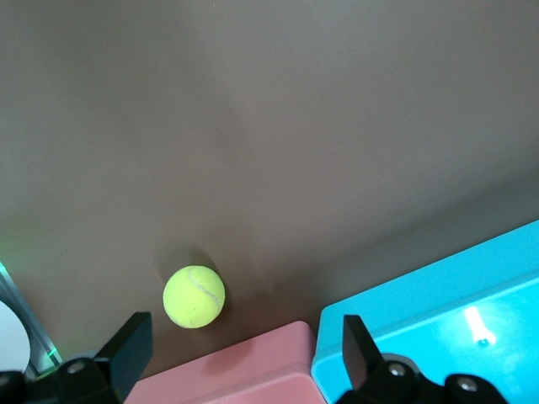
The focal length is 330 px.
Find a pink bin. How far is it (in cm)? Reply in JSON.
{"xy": [244, 366], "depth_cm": 33.6}
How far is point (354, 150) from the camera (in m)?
0.330
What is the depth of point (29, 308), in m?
0.426
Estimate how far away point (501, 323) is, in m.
0.355
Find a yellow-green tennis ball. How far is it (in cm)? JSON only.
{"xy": [194, 295], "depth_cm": 34.0}
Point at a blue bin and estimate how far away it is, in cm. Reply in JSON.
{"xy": [438, 303], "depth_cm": 27.1}
